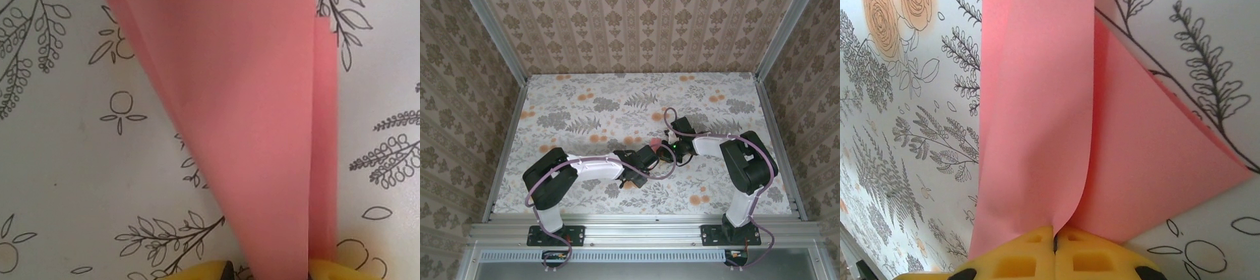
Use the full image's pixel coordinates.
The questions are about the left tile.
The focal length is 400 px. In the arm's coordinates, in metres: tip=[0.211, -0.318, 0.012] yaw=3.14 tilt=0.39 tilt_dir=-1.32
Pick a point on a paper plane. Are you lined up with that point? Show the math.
Paper plane: at (235, 72)
Spot straight below the gripper: (266, 279)
Offset right in the picture ≈ -0.005 m
Offset up in the picture ≈ 0.048 m
Picture right, in the arm's axes = (cos(yaw), sin(yaw)) = (cos(3.14), sin(3.14)) = (-1.000, 0.002)
Picture up, in the arm's axes = (-sin(yaw), cos(yaw)) = (-0.002, -1.000)
Move = offset right × picture right + offset up × picture up = -0.005 × (-1.000, 0.002) + 0.048 × (-0.002, -1.000) = (0.005, -0.048) m
Goal = tip + move = (0.211, -0.318) + (0.005, -0.048) = (0.216, -0.366) m
Distance to move = √(0.005² + (-0.048)²) = 0.048 m
Lined up (within 0.02 m)? 0.048 ≥ 0.02, so no
